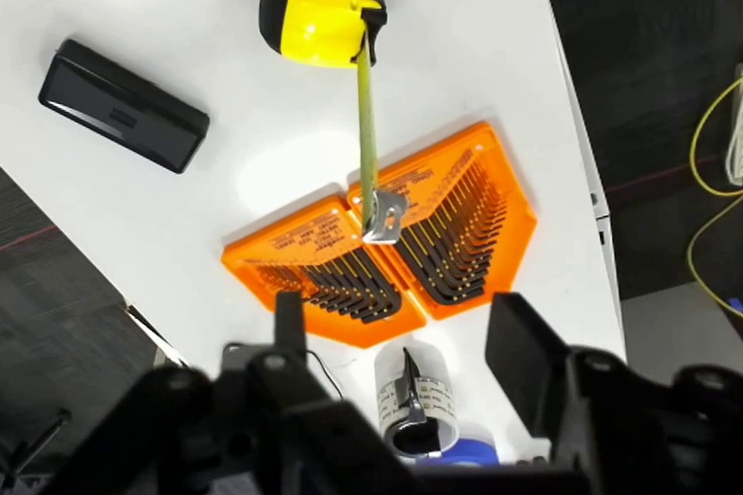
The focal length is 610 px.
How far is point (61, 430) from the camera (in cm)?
269.1
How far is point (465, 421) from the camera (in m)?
0.77
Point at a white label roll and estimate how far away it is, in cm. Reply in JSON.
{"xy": [416, 399], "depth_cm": 61.9}
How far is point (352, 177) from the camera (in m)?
0.53
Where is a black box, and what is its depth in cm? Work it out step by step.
Position in the image: (122, 106)
Endpoints: (49, 67), (198, 148)
Span in the image = sqrt((198 - 49)**2 + (148 - 67)**2) = 170 px
Actual span ~ 12.1 cm
Distance from the camera = focal length * actual span / span in the image = 610 * 12.1 / 170 = 43.4 cm
